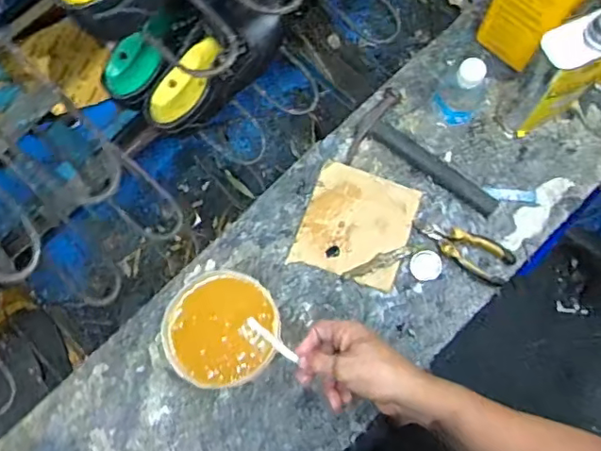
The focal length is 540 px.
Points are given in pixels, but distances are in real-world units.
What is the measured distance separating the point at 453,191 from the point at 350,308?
0.744 ft

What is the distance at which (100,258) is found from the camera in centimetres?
142.7

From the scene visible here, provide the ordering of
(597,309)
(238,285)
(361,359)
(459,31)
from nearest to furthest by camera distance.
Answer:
(361,359)
(238,285)
(459,31)
(597,309)

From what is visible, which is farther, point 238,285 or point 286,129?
point 286,129

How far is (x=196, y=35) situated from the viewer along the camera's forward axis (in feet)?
2.469

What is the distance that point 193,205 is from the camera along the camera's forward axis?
4.884 feet

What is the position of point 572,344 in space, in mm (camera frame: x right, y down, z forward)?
(719, 316, 1436)

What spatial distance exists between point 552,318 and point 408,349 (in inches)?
33.76

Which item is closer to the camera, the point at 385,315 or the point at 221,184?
the point at 385,315

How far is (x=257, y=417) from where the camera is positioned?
0.740m

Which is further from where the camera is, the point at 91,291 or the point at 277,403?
the point at 91,291

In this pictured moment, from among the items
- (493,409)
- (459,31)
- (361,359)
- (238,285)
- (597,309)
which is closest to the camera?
(493,409)

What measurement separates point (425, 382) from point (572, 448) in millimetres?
134

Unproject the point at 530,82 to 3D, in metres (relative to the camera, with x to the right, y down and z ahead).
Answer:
(0.330, -0.205, 0.778)

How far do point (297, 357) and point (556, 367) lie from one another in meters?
1.119

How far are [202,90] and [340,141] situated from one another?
0.717ft

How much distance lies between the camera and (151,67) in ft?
2.465

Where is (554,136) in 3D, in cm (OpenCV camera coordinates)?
(37.6, -13.2, 80.5)

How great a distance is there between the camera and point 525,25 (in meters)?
0.736

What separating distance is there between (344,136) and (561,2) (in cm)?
32.9

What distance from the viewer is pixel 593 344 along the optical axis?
56.21 inches

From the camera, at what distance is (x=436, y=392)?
1.732 ft

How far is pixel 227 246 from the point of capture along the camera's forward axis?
31.51 inches
